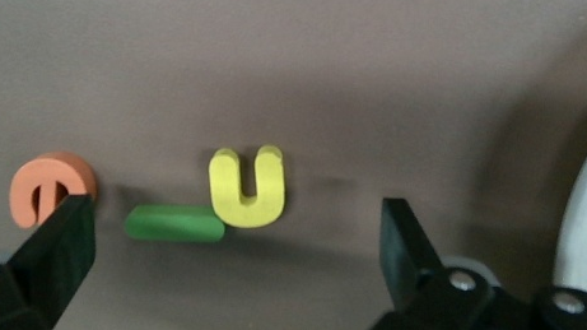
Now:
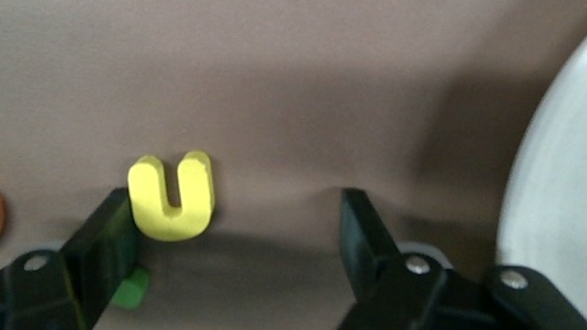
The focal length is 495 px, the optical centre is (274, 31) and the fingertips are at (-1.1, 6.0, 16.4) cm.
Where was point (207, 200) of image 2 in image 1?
[281, 191]
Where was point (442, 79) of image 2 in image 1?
[509, 97]
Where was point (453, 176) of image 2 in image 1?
[515, 189]
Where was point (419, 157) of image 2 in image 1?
[483, 168]
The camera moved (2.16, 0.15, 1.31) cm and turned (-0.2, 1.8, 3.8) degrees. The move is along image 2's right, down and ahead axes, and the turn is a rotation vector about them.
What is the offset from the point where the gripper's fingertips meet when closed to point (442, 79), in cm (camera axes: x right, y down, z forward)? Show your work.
Match in image 1: (509, 97)
Lens distortion: small
Without the rotation = (509, 97) rotated by (0.2, -1.8, -3.8) degrees = (494, 79)
Shift in x = 494 - 442 = 52 px
Pixels from centre = 494 - 274 = 220 px
Depth = (focal length × move right - pixels from centre × move ahead) / shift = (495 × 2.16 - 220 × 1.31) / 52 = (1069.2 - 288.2) / 52 = 781 / 52 = 15.0 cm
Right of the camera = (x - centre x) × depth / focal length = (442 - 274) × 15.0 / 495 = 5.1 cm
Down from the camera = (y - centre y) × depth / focal length = (79 - 31) × 15.0 / 495 = 1.5 cm
Offset = (right, down, depth) - fingertips = (5.1, 1.5, 15.0) - (-1.1, 6.0, 16.4) = (6.2, -4.5, -1.4) cm
Would the fingertips close on that exact spot? no
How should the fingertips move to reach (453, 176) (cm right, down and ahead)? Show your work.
Match in image 1: (515, 189)
Lens distortion: small
Without the rotation = (515, 189) rotated by (0.2, -1.8, -3.8) degrees = (505, 169)
Shift in x = 505 - 453 = 52 px
Pixels from centre = 505 - 274 = 231 px
Depth = (focal length × move right - pixels from centre × move ahead) / shift = (495 × 2.16 - 231 × 1.31) / 52 = (1069.2 - 302.61) / 52 = 766.59 / 52 = 14.7 cm
Right of the camera = (x - centre x) × depth / focal length = (453 - 274) × 14.7 / 495 = 5.3 cm
Down from the camera = (y - centre y) × depth / focal length = (176 - 31) × 14.7 / 495 = 4.3 cm
Offset = (right, down, depth) - fingertips = (5.3, 4.3, 14.7) - (-1.1, 6.0, 16.4) = (6.4, -1.7, -1.7) cm
Would the fingertips close on that exact spot? no
